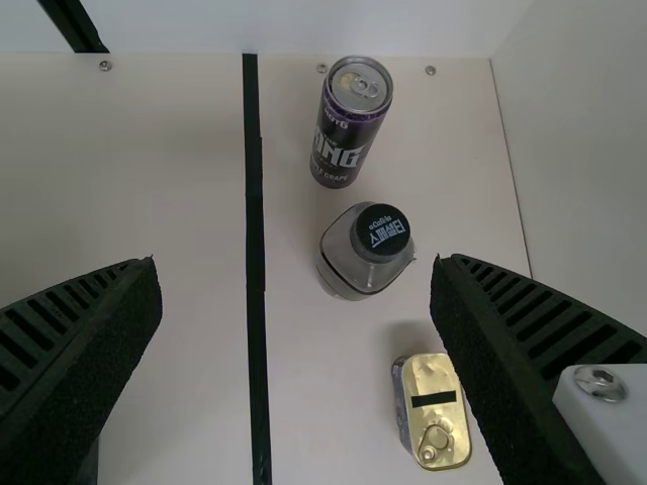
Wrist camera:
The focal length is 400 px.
**The location of the can at x=358, y=85: how do I move the black strip at x=64, y=19 there, using the camera's left/right, up/down and forward/back?**
right: 30.4 cm, then down: 11.2 cm, then back: 10.3 cm

**To bring the black strip at x=64, y=19 to the bottle at x=367, y=247, should the robot move it toward the left or the right side of the image?**
right

**The bottle at x=367, y=247 is where the black strip at x=64, y=19 needs to go. Does it have to move closer to the camera or farther from the camera?**
closer

**In image coordinates, must the bottle at x=367, y=247 move up or down to reach the can at x=358, y=85?**
up

